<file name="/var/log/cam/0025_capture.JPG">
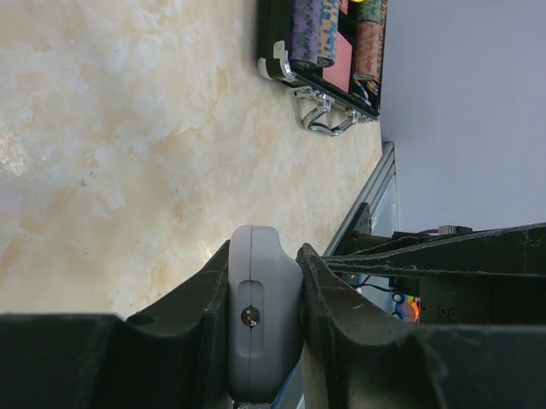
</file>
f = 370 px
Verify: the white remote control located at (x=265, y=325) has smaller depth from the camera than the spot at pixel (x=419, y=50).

yes

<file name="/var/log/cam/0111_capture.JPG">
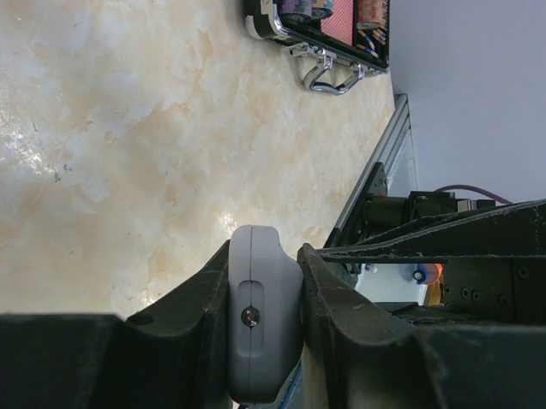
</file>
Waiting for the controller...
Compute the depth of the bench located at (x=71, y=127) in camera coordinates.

19.1 centimetres

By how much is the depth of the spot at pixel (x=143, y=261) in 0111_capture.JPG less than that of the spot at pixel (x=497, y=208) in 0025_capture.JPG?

51.5 centimetres

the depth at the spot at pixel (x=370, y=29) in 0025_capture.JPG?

48.4 centimetres

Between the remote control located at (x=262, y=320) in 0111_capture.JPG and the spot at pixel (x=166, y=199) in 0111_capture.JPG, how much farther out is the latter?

15.3 centimetres

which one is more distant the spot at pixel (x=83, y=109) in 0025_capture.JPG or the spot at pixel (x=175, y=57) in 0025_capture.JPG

the spot at pixel (x=175, y=57) in 0025_capture.JPG

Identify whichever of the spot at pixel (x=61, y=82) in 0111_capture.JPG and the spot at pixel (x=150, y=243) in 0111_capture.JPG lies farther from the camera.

the spot at pixel (x=150, y=243) in 0111_capture.JPG

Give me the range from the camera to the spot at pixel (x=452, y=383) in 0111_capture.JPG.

3.1 centimetres

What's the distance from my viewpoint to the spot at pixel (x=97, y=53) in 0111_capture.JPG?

20.1 centimetres

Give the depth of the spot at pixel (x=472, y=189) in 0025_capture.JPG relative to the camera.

75.6 centimetres

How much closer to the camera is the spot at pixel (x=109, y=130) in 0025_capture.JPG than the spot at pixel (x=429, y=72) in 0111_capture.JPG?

46.7 centimetres

